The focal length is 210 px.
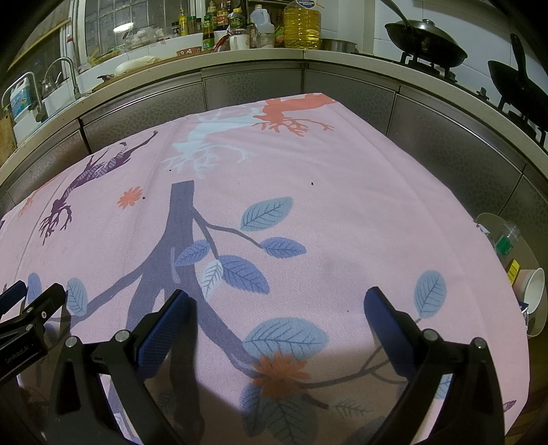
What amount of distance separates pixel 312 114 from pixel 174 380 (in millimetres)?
342

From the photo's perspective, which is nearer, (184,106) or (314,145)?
(314,145)

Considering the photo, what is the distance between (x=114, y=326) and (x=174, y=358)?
50 millimetres

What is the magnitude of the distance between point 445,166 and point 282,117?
40.0cm

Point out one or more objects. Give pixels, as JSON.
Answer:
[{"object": "clear plastic cup", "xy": [506, 236]}, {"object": "paper cup", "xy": [534, 294]}, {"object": "bin", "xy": [493, 223]}]

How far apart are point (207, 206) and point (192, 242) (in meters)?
0.034

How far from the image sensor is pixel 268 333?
0.100 m

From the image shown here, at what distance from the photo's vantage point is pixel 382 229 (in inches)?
5.53

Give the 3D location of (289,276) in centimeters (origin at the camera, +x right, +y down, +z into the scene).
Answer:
(0.7, 2.5, 12.0)

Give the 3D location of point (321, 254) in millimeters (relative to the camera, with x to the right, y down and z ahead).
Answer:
(28, 13, 129)

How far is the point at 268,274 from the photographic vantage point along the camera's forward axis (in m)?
0.121

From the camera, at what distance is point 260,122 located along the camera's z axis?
0.263 meters

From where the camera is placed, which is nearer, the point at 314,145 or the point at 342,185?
the point at 342,185

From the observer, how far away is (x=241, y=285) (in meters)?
0.116

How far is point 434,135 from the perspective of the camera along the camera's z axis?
353 mm

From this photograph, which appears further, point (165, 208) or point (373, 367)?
point (165, 208)

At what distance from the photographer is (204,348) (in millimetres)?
93

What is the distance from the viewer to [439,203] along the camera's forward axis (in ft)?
0.501
